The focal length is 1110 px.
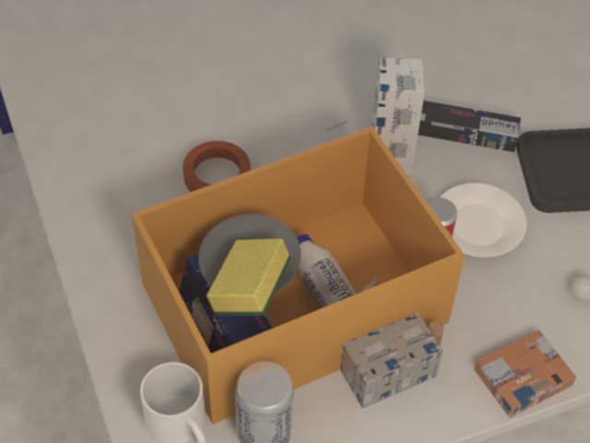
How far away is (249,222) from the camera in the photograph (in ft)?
5.201

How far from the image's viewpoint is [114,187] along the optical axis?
5.847 ft

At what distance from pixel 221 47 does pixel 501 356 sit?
30.33 inches

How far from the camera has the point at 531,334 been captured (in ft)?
5.245

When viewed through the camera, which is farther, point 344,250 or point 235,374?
point 344,250

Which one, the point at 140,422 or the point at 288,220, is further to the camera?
the point at 288,220

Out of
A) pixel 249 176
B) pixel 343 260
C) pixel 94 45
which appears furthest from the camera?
pixel 94 45

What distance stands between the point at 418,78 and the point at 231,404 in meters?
0.560

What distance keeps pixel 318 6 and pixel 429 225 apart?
2.136ft

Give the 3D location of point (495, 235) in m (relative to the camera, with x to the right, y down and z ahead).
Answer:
(0.312, 0.022, 1.735)

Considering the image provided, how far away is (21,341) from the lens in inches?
95.64

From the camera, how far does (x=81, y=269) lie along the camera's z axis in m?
1.685

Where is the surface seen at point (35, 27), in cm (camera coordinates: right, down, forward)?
(-46.7, -34.9, 200.4)

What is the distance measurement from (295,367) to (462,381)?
246mm

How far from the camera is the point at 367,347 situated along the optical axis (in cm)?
152.5

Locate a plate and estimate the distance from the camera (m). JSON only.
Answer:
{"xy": [486, 220], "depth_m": 1.753}

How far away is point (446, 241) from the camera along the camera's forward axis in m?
1.524

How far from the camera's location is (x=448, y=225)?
5.214ft
